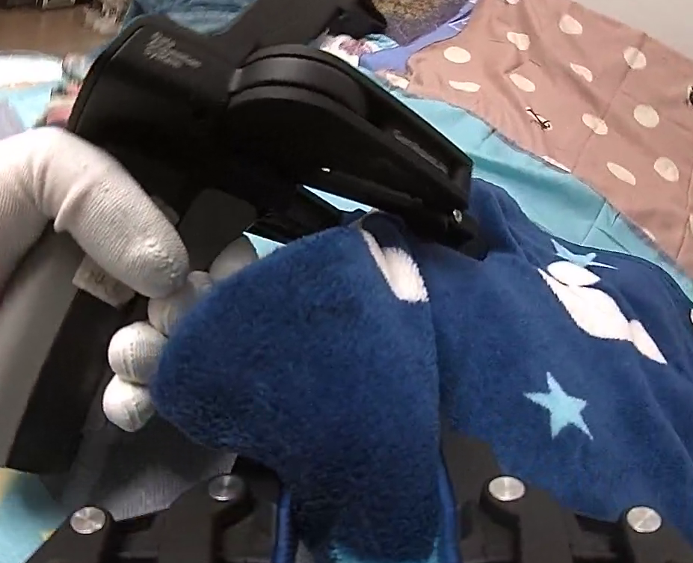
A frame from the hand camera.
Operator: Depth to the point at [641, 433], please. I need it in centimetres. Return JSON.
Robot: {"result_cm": 14.9}
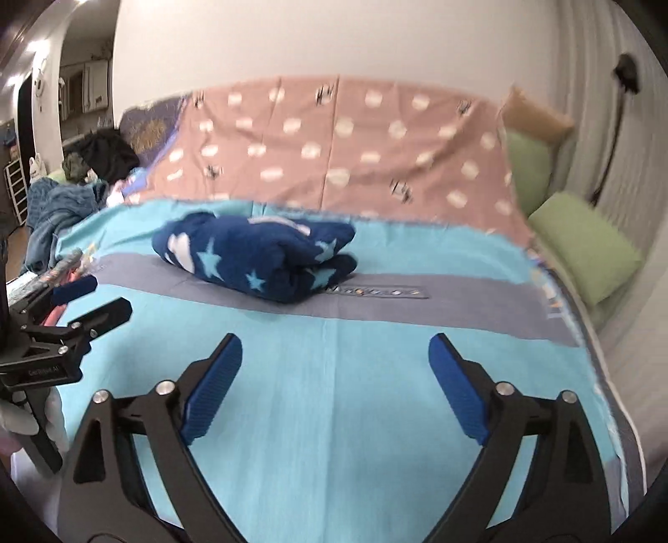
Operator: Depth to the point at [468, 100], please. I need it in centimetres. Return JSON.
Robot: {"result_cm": 83.5}
